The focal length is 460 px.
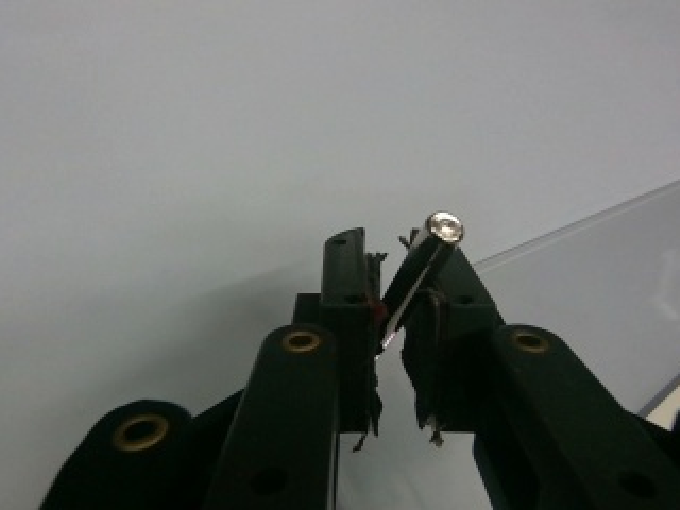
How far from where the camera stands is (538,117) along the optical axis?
0.213 meters

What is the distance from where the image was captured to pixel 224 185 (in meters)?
0.155

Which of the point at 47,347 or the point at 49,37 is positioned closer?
the point at 47,347

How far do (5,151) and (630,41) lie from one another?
0.327 m

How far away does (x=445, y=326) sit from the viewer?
0.078 m

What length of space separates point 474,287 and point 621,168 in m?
0.165

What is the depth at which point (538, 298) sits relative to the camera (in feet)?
0.512

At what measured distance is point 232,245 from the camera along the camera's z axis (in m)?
0.143

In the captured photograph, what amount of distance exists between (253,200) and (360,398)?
93 millimetres

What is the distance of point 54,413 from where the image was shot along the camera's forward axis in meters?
0.108

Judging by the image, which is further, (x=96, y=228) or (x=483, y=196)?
(x=483, y=196)

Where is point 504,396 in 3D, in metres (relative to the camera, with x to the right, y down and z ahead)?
(0.023, 0.020, 0.065)

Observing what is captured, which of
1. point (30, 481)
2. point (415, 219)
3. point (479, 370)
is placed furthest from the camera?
point (415, 219)

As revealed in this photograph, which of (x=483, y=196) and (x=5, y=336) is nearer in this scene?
(x=5, y=336)

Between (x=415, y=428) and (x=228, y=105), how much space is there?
13.2 cm

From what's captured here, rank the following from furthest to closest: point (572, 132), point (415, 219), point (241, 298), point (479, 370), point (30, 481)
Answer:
point (572, 132) → point (415, 219) → point (241, 298) → point (30, 481) → point (479, 370)

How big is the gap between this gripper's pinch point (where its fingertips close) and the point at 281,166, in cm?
7.0

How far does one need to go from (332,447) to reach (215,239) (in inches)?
4.00

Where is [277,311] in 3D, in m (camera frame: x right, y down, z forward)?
(-0.018, 0.016, 0.134)

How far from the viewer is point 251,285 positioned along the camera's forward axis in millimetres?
137

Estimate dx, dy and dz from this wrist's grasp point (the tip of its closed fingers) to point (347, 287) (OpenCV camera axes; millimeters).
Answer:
(-10, 4, -29)

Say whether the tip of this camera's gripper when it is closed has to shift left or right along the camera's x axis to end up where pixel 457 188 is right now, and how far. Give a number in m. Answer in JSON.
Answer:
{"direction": "right", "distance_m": 0.034}

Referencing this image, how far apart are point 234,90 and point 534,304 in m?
0.137

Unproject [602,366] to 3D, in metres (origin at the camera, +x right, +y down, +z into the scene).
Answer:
(0.084, 0.036, 0.146)

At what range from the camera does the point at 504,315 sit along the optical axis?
0.488ft

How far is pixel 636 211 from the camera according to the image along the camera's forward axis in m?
0.192

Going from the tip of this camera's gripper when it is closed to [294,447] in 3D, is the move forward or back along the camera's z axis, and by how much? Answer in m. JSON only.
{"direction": "back", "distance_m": 0.060}
